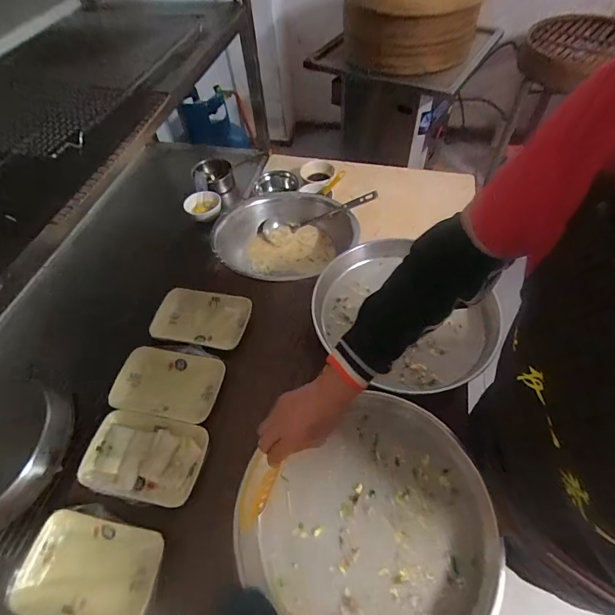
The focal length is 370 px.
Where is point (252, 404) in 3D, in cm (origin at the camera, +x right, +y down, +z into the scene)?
(-9.6, 17.1, 64.4)

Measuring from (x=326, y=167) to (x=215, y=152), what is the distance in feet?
1.309

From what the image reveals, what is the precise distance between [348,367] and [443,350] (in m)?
0.288

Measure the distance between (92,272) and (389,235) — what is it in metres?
0.828

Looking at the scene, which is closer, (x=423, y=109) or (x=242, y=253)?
(x=242, y=253)

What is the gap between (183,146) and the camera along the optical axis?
1232 millimetres

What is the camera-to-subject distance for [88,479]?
1.865 ft

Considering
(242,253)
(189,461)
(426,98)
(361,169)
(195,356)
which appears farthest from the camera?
(426,98)

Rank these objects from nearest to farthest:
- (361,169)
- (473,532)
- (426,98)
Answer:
(473,532) < (361,169) < (426,98)

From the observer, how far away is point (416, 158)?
1.693 meters

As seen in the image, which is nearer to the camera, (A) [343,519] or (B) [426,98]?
(A) [343,519]

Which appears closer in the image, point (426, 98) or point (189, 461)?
point (189, 461)

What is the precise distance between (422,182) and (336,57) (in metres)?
0.751

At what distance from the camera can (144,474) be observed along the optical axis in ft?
1.873

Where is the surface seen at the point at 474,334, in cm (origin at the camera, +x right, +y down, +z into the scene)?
(30.5, 5.0, 66.6)

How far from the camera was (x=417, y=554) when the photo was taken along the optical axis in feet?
1.646

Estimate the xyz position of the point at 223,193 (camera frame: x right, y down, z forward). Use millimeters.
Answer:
(-270, -368, 1180)

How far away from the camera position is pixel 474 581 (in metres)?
0.471

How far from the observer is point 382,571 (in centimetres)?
49.5

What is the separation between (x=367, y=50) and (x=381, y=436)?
1.201 m

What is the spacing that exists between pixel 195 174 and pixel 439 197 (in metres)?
0.791

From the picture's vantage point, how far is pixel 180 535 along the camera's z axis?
1.720 ft

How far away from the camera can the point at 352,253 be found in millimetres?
771
